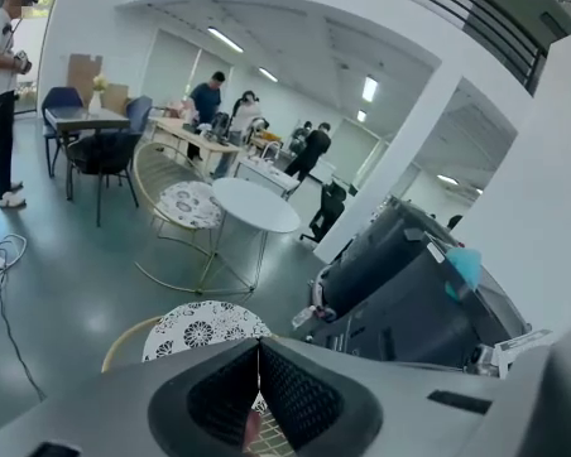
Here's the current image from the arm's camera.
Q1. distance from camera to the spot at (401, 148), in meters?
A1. 1.48 m.

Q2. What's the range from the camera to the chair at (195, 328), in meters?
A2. 0.48 m.

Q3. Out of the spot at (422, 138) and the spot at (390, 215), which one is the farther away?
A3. The spot at (422, 138).

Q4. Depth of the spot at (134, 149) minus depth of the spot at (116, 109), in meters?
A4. -1.78 m.

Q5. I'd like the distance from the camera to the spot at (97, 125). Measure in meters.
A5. 0.86 m.

